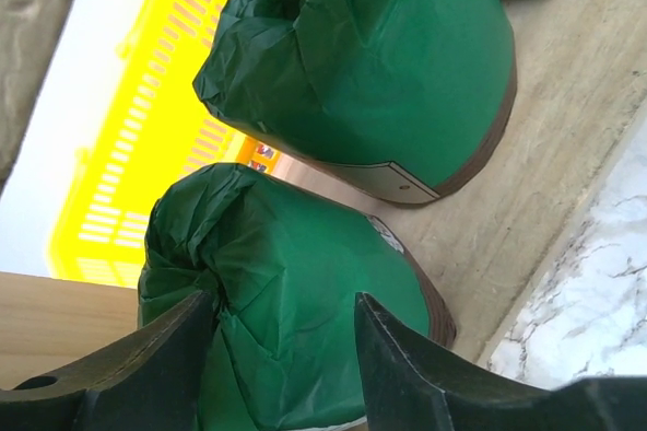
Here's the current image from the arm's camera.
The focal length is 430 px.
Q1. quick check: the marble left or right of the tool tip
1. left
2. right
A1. 2

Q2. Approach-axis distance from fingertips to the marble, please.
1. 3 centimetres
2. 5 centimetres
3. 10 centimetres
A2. 3

